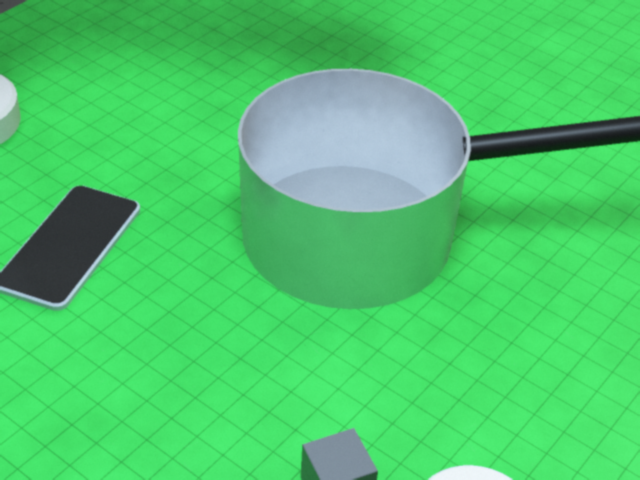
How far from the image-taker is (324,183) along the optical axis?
1.10m

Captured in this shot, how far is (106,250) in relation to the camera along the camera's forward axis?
3.322 feet

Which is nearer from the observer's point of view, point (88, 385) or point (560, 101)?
point (88, 385)

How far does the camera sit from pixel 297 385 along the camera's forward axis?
917mm

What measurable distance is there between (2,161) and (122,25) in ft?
0.87

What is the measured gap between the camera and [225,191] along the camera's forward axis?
1.09 meters

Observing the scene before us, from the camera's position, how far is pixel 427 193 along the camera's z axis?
1087 millimetres

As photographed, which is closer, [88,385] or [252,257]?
[88,385]

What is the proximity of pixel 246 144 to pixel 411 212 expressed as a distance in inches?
7.00

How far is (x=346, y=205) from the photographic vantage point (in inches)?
42.33

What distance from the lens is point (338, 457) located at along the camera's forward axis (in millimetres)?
815

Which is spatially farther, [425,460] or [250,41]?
[250,41]

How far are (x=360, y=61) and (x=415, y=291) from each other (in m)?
0.36

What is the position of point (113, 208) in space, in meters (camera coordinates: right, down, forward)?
(-0.192, -0.029, 1.052)

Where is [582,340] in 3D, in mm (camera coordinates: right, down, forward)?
(224, 86, 966)

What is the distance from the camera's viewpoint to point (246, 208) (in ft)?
3.22

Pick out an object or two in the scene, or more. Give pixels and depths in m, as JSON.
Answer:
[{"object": "phone", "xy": [67, 247], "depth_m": 1.011}]

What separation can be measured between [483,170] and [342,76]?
0.599 ft
